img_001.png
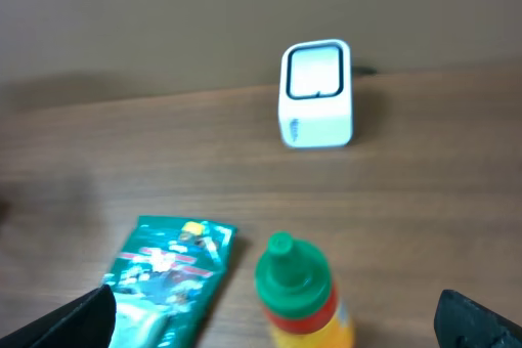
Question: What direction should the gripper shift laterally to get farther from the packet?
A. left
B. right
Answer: B.

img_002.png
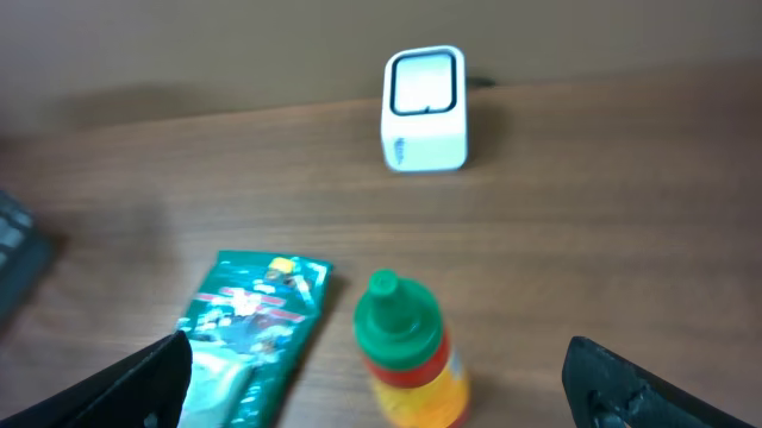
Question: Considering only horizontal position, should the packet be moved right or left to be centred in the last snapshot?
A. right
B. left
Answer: A.

